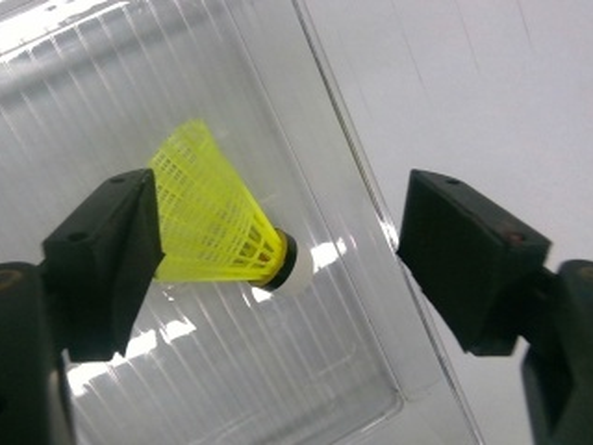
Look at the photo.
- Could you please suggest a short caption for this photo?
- Yellow shuttlecock in a clear bin
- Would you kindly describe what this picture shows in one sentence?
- A yellow shuttlecock with a white tip and a black band lies in a clear plastic container on a white surface, seen between two black gripper fingers.
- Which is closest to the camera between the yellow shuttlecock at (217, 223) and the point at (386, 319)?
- The yellow shuttlecock at (217, 223).
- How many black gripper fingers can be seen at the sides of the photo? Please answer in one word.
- Two
